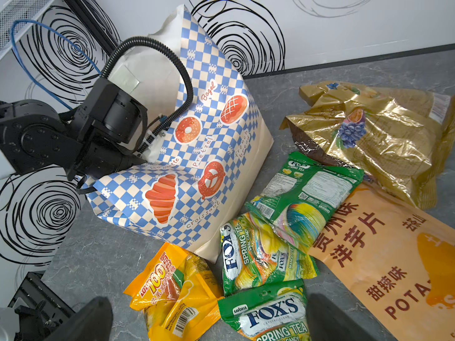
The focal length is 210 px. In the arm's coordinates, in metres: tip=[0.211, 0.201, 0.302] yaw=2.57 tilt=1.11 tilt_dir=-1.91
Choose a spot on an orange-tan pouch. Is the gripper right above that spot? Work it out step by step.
Orange-tan pouch: pixel (401, 275)
Going straight down, the gripper lands at: (284, 324)
Error right in the picture ≈ 0.147 m
Error up in the picture ≈ 0.045 m
Picture right, in the arm's axes = (cos(yaw), sin(yaw)) = (cos(2.57), sin(2.57)) = (-0.841, 0.541)
Picture up, in the arm's axes = (-sin(yaw), cos(yaw)) = (-0.541, -0.841)
Move = error right * picture right + error up * picture up = 0.147 * (-0.841, 0.541) + 0.045 * (-0.541, -0.841) = (-0.148, 0.042) m
Target = tip + move = (0.211, 0.201) + (-0.148, 0.042) = (0.063, 0.243) m
Distance to move = sqrt((-0.148)^2 + 0.042^2) = 0.154 m
Lined up (within 0.02 m)? 0.154 >= 0.02, so no
